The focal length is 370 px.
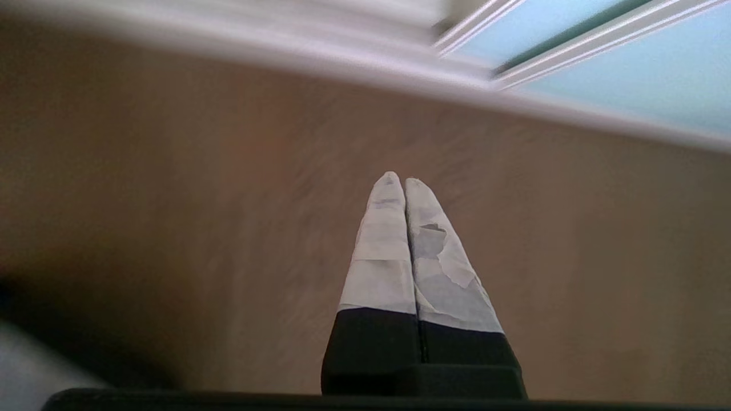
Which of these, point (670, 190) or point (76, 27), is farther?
point (670, 190)

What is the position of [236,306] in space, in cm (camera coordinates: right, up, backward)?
(-22.6, -17.3, -63.7)

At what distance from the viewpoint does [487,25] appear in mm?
510

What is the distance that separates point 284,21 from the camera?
1.921ft

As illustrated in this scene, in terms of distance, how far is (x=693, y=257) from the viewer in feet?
3.318

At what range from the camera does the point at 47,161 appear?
54.8 centimetres

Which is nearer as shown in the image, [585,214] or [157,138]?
[157,138]

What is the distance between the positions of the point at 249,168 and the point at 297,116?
0.415 ft

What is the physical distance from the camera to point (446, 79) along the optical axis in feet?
2.249

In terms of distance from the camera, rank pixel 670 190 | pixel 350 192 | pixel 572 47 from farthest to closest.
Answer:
pixel 670 190, pixel 350 192, pixel 572 47

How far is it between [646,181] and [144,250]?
115.0cm

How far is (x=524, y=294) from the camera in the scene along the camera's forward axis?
834 mm

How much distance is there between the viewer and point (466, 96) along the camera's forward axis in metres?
0.767

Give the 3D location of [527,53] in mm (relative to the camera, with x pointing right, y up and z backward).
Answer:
(260, 248, -594)

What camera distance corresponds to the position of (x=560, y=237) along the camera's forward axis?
0.864 meters

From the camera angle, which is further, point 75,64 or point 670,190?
point 670,190

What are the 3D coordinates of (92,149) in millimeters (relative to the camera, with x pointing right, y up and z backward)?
(-424, 89, -566)

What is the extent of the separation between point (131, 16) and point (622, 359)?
1.273 meters

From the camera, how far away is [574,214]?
0.874m

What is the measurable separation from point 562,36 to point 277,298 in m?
0.616

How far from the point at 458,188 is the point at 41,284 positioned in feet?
2.403

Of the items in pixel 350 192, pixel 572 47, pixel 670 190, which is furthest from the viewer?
pixel 670 190

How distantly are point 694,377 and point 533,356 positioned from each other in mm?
607
